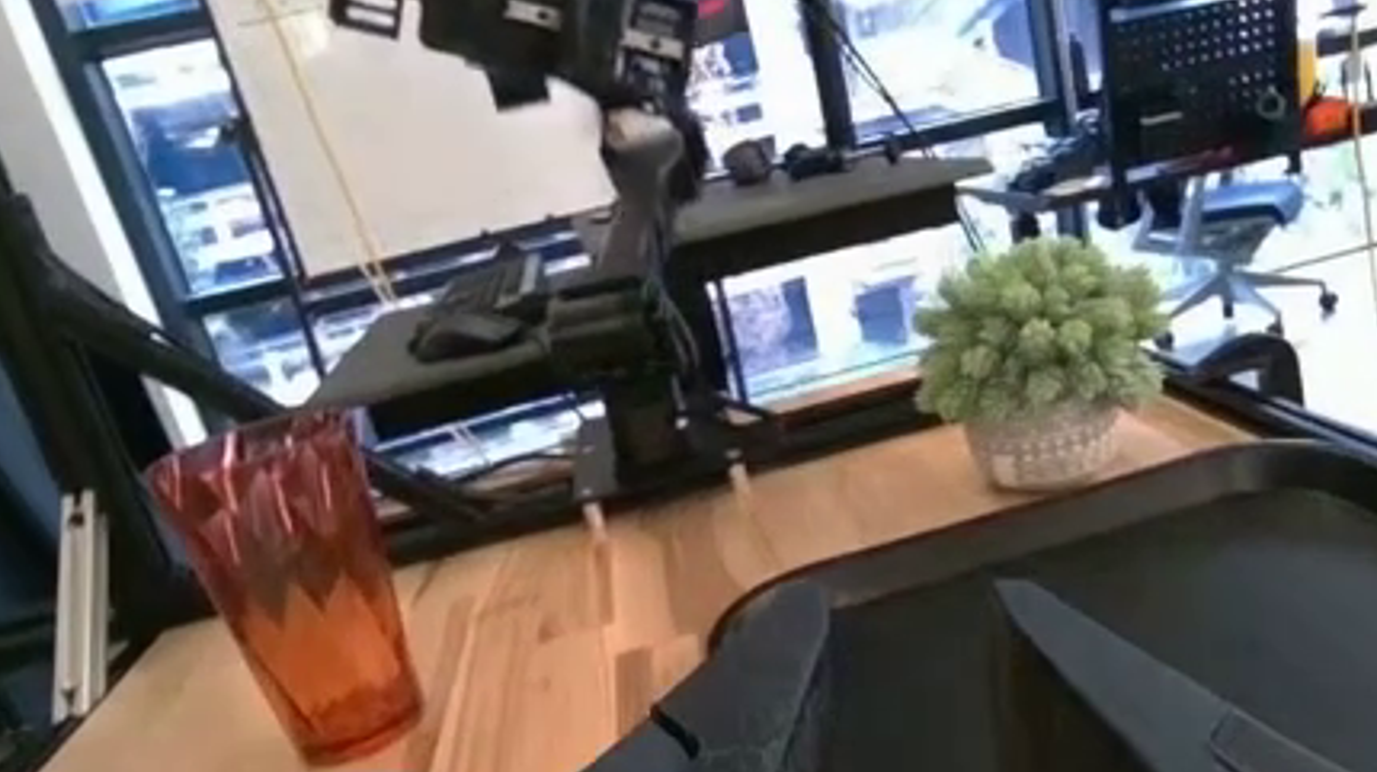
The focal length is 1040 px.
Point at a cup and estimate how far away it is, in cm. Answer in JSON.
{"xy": [286, 578], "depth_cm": 48.1}
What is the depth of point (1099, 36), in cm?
233.8
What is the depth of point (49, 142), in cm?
323.8
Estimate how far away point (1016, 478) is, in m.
0.63
